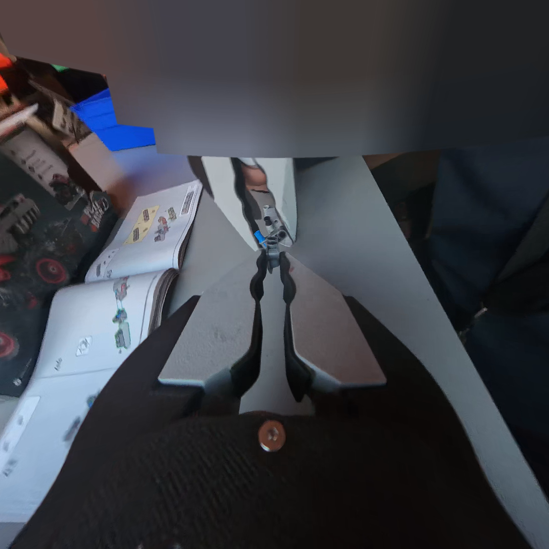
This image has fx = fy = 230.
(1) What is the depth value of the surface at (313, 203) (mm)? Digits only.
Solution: 279
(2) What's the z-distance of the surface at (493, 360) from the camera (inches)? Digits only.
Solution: 8.4
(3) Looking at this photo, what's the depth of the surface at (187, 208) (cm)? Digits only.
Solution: 33.7
